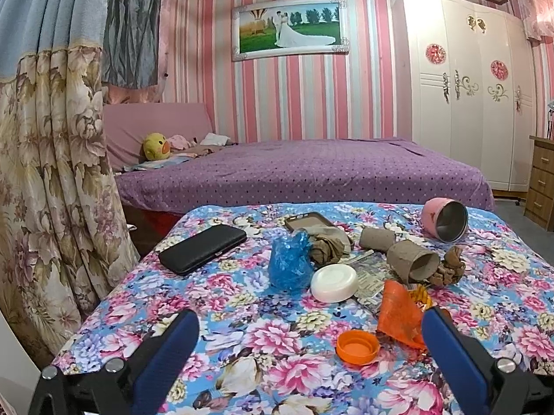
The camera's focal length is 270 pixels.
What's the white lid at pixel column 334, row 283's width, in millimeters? approximately 59 mm
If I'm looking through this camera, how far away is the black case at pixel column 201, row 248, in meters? approximately 0.423 m
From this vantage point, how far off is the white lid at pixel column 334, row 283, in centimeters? approximately 32.1 cm
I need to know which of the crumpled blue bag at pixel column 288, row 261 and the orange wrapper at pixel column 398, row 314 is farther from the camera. the crumpled blue bag
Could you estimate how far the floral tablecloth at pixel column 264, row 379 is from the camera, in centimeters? approximately 21.4 cm
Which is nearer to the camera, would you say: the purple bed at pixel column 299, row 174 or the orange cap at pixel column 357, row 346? the orange cap
